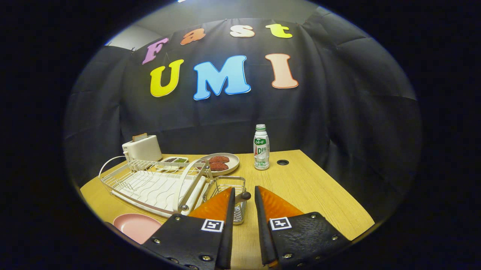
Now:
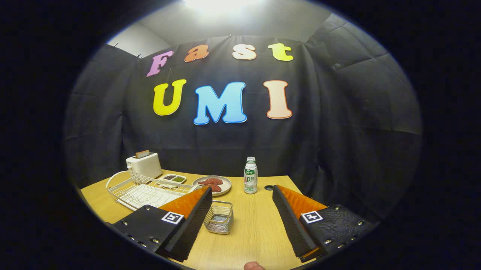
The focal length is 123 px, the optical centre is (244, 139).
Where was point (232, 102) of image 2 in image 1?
[233, 74]
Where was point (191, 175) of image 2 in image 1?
[193, 156]
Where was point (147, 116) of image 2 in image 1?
[144, 101]
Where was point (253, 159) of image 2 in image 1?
[263, 126]
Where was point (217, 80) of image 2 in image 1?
[215, 56]
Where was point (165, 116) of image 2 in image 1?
[162, 97]
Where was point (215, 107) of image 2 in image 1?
[215, 80]
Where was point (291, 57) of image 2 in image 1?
[290, 35]
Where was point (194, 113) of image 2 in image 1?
[194, 89]
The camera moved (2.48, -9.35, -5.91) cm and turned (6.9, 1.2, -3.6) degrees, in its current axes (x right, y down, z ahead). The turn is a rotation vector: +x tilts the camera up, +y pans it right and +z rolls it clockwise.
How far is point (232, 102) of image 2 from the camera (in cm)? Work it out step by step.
In image 1: (233, 74)
Lens distortion: too large to triangulate
Depth: about 72.0 cm
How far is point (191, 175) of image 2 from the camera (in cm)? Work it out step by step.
In image 1: (193, 156)
Lens distortion: too large to triangulate
Depth: about 70.4 cm
